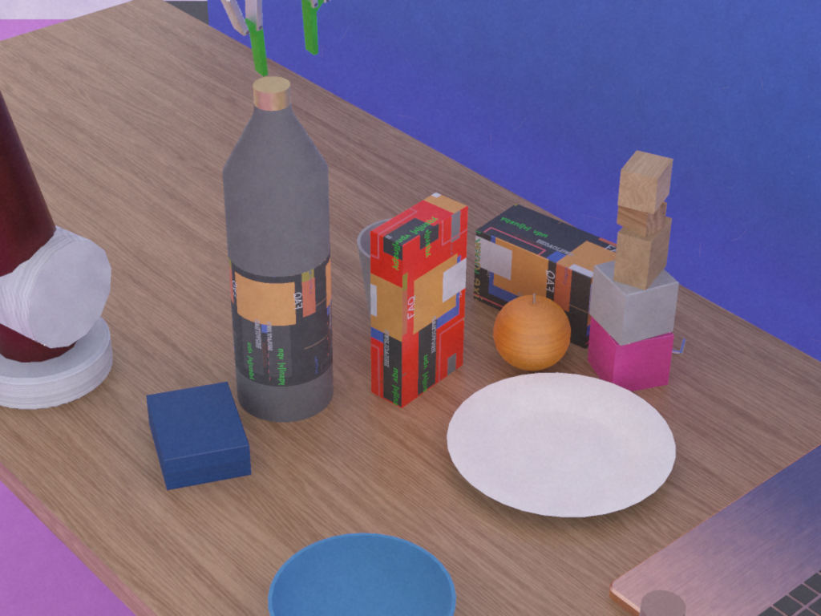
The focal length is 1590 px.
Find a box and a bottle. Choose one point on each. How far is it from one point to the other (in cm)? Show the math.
Box: pixel (418, 298), depth ≈ 138.9 cm
Bottle: pixel (279, 261), depth ≈ 132.5 cm
Gap across the image ≈ 12.0 cm
Depth gap = 138.9 - 132.5 = 6.4 cm
Distance = sqrt(gap across the image^2 + depth gap^2) = sqrt(12.0^2 + 6.4^2) = 13.6 cm
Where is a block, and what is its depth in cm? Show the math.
Position in the image: (632, 305)
Opposite edges: (591, 299), (675, 310)
Size in pixels = sqrt((675 - 591)^2 + (310 - 299)^2) = 85 px
Actual size ≈ 7.6 cm
Distance = focal length * actual size / size in pixels = 1590 * 7.6 / 85 = 142.2 cm
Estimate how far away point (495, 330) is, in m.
1.471
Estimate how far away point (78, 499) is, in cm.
133.3
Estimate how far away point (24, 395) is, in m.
1.419
